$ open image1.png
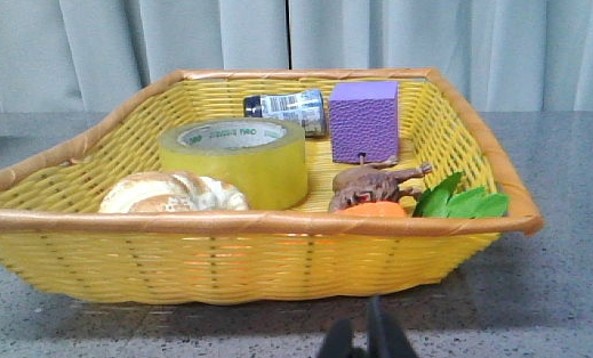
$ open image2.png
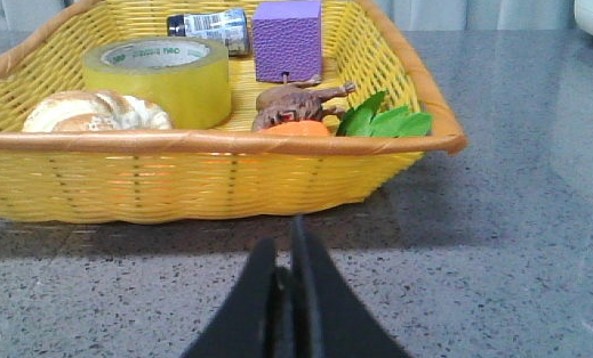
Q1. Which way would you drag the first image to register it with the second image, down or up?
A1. up

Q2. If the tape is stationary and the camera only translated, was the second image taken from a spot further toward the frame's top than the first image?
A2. no

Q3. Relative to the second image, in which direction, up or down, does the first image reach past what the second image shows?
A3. up

